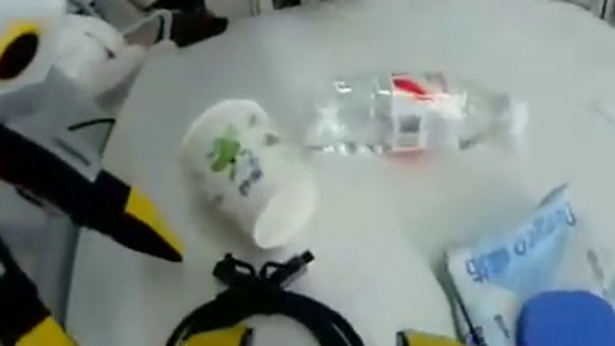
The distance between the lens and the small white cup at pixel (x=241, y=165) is 0.17 meters.
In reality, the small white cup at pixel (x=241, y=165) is 0.06 meters wide.
